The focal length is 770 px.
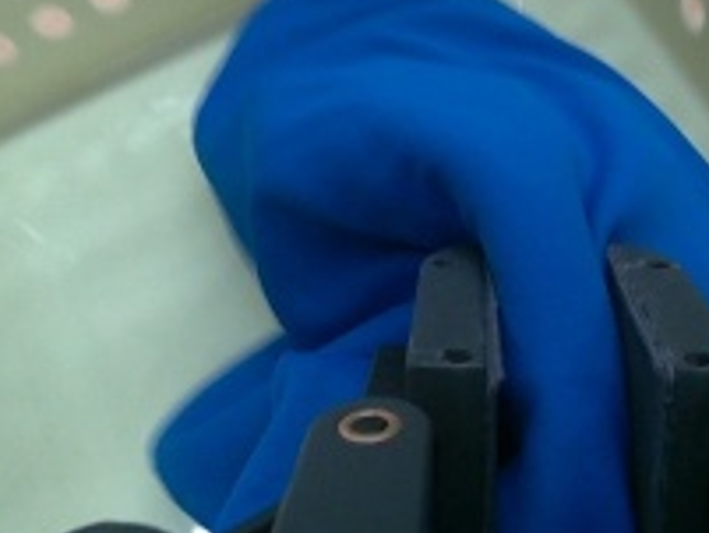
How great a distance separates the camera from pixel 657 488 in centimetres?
7.3

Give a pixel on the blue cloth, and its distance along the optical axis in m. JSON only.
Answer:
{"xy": [439, 135], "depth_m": 0.111}

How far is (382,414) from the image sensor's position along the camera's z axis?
7.3 centimetres

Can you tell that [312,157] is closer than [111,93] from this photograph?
Yes

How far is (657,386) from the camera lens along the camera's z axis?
0.072 metres

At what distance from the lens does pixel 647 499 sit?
0.075 meters

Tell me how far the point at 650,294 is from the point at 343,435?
0.040 metres

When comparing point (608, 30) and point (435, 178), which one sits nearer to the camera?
point (435, 178)

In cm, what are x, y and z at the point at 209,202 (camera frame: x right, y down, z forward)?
(-3.5, -1.6, 19.7)

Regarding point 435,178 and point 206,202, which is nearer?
point 435,178

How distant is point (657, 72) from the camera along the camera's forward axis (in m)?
0.180

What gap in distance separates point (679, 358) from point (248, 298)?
12.7 cm

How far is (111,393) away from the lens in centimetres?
18.6

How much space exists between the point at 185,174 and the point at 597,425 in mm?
144

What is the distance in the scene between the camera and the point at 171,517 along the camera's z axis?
0.564 ft

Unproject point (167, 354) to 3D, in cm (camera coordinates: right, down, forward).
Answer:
(-4.2, 2.0, 18.6)

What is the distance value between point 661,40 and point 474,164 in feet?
0.342

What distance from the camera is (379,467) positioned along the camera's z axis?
6.5cm
